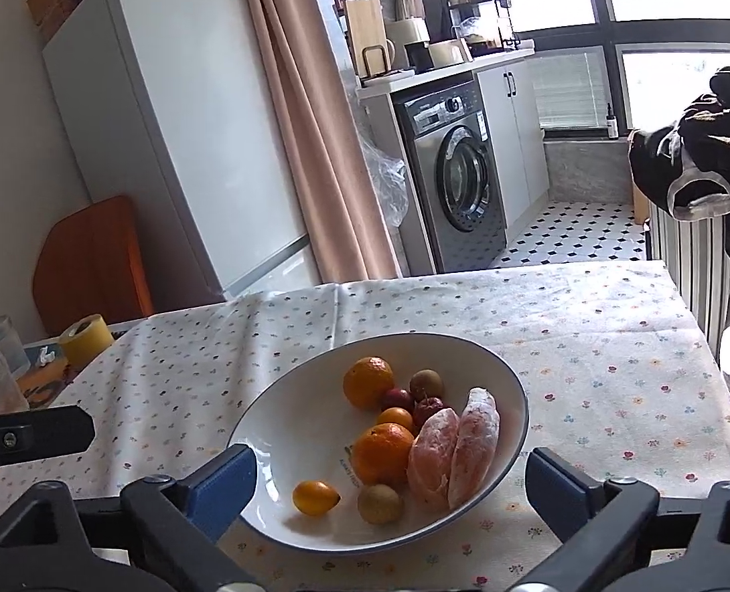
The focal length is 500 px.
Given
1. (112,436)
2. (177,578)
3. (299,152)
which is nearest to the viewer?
(177,578)

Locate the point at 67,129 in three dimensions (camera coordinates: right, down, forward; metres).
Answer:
(-0.909, -0.524, 1.274)

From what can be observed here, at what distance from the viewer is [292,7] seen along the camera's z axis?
1.187m

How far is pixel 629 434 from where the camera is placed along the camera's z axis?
28.8 cm

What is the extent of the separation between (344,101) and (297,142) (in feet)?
0.602

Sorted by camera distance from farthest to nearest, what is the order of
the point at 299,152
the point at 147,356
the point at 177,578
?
the point at 299,152, the point at 147,356, the point at 177,578

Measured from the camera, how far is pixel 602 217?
2.365m

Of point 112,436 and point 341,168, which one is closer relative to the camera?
point 112,436

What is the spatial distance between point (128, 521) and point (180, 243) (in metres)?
1.181

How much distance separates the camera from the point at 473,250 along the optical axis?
6.758ft

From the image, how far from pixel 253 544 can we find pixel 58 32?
143.1cm

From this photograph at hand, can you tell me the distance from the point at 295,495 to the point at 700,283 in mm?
1181

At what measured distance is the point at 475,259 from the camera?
6.818 ft

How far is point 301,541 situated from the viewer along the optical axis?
265mm

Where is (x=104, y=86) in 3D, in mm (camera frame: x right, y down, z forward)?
(-655, -536, 1056)

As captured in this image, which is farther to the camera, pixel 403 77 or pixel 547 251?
pixel 547 251

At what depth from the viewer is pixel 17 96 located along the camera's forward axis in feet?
3.769

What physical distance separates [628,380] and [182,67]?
1.124m

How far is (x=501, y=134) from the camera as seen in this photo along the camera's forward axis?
2.222 metres

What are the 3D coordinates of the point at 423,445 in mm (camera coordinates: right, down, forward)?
(34, 88, 283)

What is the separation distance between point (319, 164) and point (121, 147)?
536 millimetres

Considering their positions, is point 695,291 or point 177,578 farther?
point 695,291

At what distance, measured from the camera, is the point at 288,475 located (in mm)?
337
